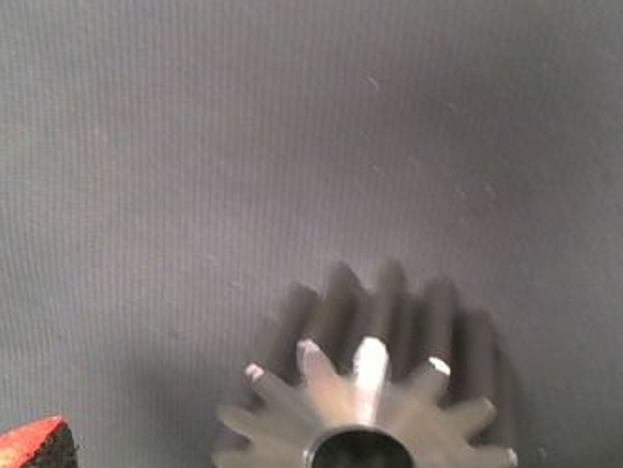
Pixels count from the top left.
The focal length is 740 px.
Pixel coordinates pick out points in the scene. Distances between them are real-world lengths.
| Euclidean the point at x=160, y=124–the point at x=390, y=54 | 4 centimetres |
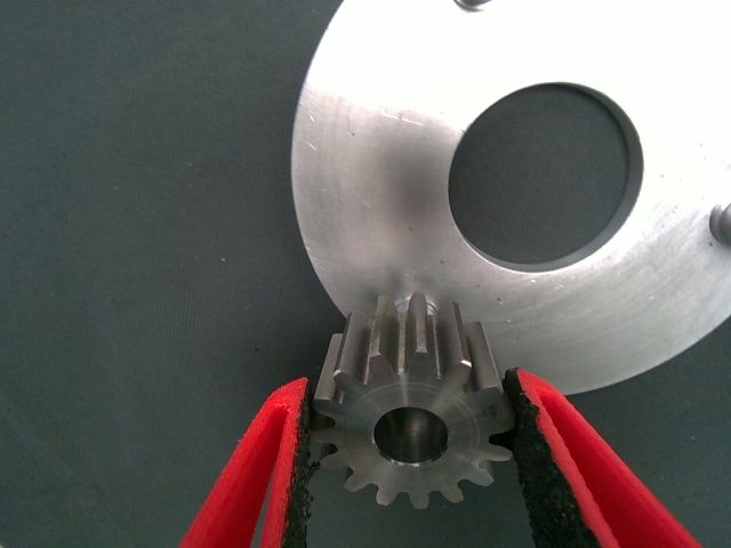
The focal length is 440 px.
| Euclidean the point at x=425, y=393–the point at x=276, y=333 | 7 centimetres |
